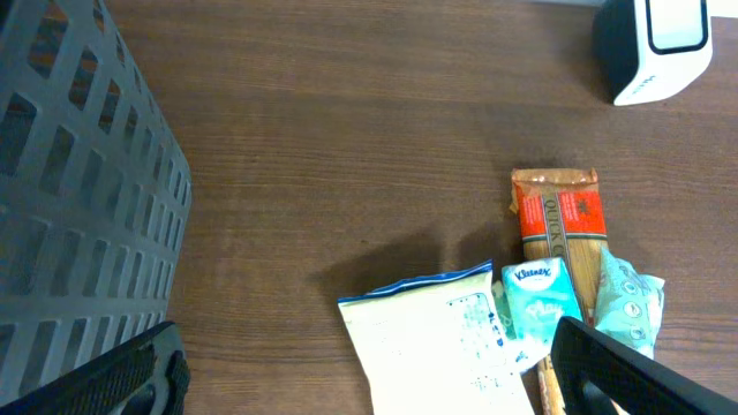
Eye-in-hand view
**Could you work out how far sideways the hand must move to line up with the white-and-blue crinkled snack bag at (x=432, y=345)? Reply in plain English.**
About 0.053 m right.

**Would the white-and-blue crinkled snack bag at (x=432, y=345) remain out ahead of the end effector after it moves 0.3 m forward?**
No

